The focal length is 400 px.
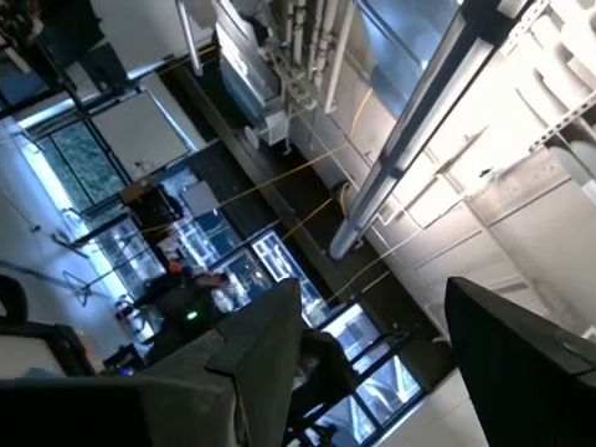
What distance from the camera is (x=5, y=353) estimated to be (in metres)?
0.64

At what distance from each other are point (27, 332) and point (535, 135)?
1.94 metres

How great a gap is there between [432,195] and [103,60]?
10.822 feet

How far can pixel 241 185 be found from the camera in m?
4.61

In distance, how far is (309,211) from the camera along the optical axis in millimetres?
4561

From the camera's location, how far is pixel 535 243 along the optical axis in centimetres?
235.2

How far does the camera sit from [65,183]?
4328mm

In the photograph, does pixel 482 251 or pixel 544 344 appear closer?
pixel 544 344

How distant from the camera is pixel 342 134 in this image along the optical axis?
12.406 feet

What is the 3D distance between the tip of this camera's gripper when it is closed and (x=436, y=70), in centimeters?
174.5

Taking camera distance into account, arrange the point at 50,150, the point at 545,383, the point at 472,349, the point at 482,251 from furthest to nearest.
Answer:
the point at 50,150, the point at 482,251, the point at 472,349, the point at 545,383

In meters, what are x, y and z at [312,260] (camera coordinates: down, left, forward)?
(0.399, -0.166, 4.396)

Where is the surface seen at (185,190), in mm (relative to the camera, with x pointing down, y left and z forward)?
(-356, 1201, 4488)

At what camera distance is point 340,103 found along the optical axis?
3.56 meters

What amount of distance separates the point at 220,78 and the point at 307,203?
6.153 feet

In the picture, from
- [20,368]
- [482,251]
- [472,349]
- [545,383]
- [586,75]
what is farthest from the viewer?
[482,251]

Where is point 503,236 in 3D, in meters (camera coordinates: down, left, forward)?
(0.087, -1.383, 2.578)

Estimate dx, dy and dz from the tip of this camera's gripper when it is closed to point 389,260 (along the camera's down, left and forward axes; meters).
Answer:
(0.377, -0.977, 4.189)

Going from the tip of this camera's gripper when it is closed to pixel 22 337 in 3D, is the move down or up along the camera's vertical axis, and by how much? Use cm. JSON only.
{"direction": "down", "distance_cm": 17.1}

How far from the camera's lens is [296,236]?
4469 mm

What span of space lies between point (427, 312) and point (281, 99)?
106.85 inches

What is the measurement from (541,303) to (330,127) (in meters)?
2.42

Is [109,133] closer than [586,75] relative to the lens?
No

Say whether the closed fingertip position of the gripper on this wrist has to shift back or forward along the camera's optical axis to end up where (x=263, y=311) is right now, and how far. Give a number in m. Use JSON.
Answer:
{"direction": "back", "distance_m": 0.023}

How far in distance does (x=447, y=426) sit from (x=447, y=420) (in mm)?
49

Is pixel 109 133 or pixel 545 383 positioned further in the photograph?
pixel 109 133

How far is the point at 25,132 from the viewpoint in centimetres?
442.0
